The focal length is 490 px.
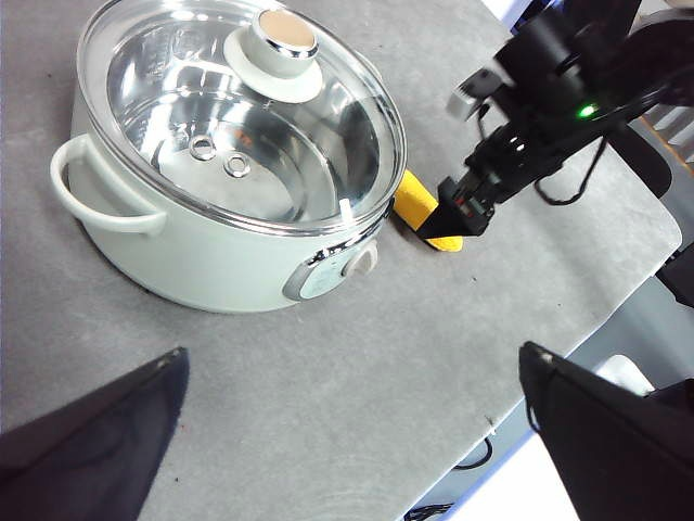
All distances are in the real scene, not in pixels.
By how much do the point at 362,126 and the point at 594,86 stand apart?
0.19m

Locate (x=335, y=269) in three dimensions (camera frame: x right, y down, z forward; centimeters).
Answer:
(-1.5, 0.6, 37.3)

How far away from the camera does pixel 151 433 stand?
0.11 meters

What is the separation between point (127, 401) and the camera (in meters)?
0.10

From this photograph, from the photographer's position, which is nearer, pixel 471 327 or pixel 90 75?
pixel 90 75

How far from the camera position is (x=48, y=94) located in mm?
456

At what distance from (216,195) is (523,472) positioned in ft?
1.28

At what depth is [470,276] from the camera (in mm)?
570

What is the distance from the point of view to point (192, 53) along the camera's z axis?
1.339 ft

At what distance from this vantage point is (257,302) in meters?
0.38

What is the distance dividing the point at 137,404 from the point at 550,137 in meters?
0.39

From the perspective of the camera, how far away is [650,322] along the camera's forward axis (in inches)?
81.54

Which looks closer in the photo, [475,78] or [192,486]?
[192,486]

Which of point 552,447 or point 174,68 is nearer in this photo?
point 552,447

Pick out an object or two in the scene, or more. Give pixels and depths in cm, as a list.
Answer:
- pot [207,255]: 32.3 cm

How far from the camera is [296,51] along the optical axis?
0.32 m

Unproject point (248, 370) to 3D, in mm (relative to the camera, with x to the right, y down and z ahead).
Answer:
(-86, 89, 399)

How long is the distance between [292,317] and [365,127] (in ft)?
0.60
